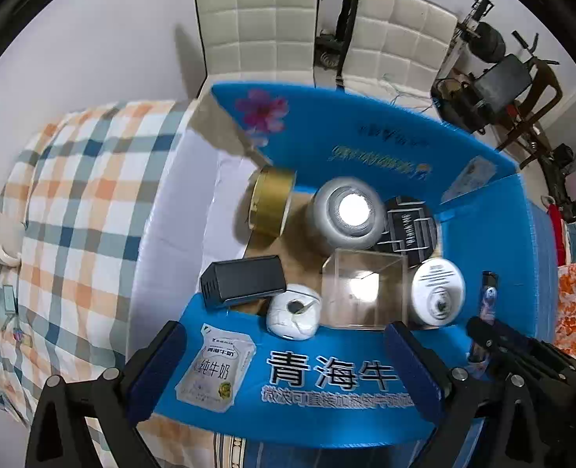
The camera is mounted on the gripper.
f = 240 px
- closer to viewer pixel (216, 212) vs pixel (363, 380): pixel (363, 380)
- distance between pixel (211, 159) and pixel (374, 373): 22.6 centimetres
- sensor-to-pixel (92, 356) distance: 19.5 centimetres
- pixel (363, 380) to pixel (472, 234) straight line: 19.9 centimetres
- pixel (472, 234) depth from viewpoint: 21.5 centimetres
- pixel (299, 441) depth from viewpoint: 10.3 centimetres
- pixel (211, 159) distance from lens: 19.4 centimetres
